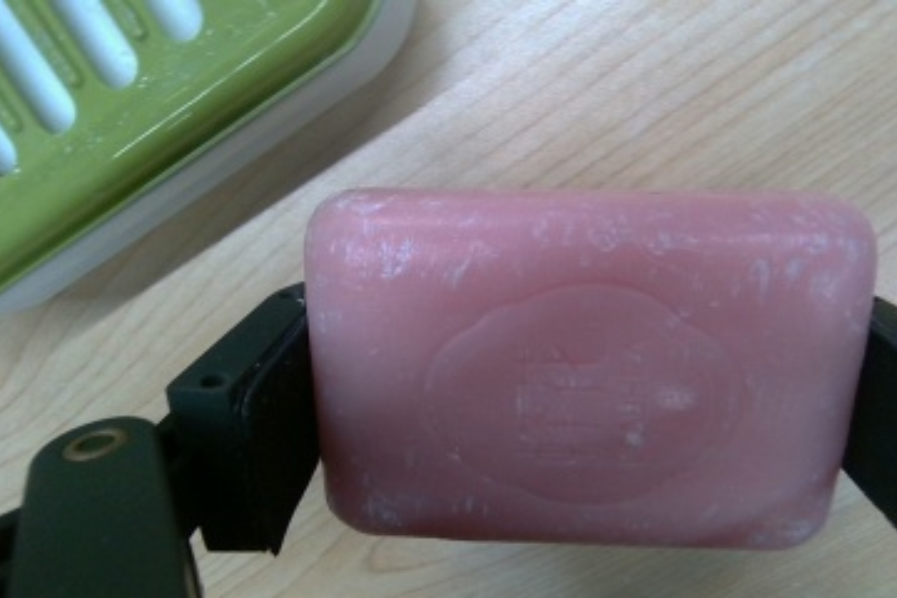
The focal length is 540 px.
For my lab report, what is the width of the pink soap bar at pixel (x=591, y=367)? Answer: 4.6cm
If you measured the pink soap bar at pixel (x=591, y=367) with a tape, what would you get along its longest side? Answer: 6.8cm
